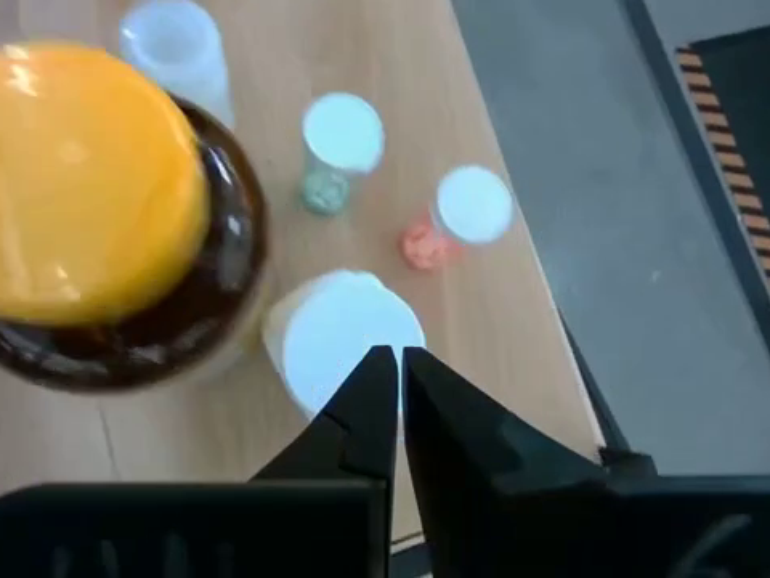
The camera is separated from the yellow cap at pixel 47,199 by 8 cm.
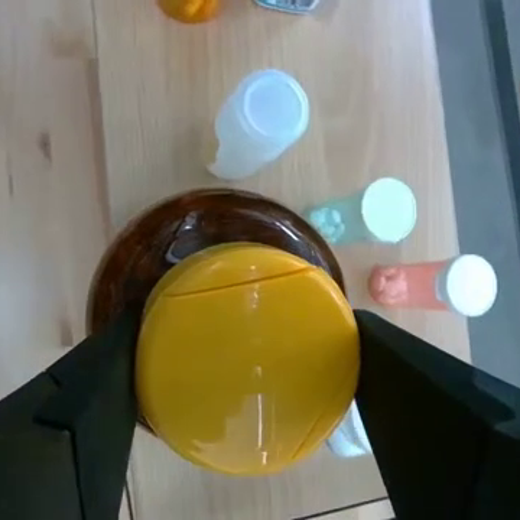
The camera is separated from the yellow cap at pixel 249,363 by 9 cm.
